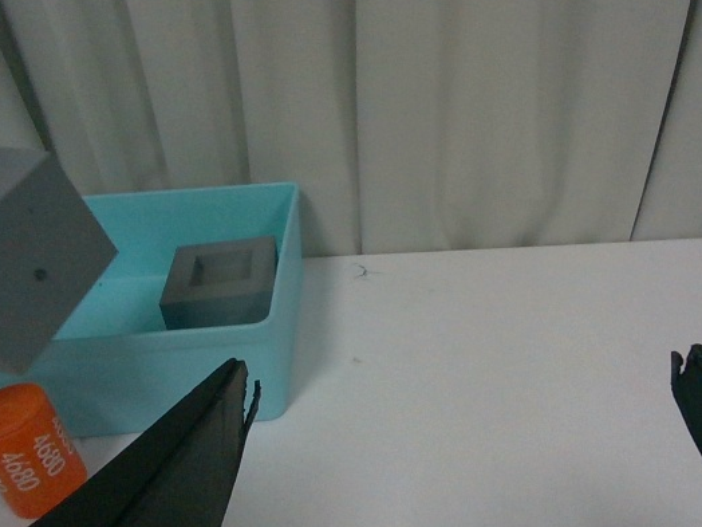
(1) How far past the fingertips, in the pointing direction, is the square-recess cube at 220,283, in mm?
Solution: The square-recess cube at 220,283 is 288 mm ahead.
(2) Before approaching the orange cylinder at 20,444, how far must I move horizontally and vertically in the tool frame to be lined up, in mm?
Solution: In the gripper's own frame, pointing the fingers straight at the orange cylinder at 20,444 calls for a shift of 238 mm to the left and 197 mm down.
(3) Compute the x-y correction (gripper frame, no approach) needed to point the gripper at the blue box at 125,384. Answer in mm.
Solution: The in-plane displacement from the gripper axis to the blue box at 125,384 amounts to 204 mm to the left and 207 mm down.
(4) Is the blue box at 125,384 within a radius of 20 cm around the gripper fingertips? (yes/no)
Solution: No
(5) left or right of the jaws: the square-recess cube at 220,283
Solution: Left for the square-recess cube at 220,283.
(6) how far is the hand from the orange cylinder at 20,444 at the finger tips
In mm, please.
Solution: 340 mm.
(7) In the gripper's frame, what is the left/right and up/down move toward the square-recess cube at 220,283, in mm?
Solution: You'd move 156 mm to the left and 179 mm down.
